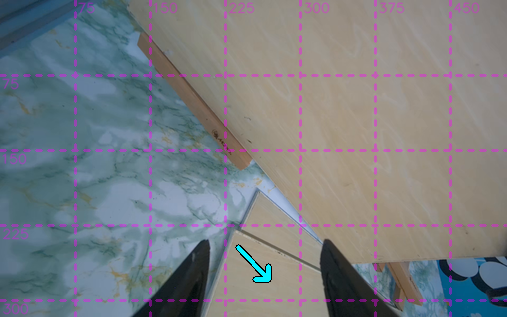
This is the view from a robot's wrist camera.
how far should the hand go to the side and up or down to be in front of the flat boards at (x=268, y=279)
10 millimetres right; 185 millimetres down
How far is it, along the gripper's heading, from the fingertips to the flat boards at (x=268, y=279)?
87 millimetres
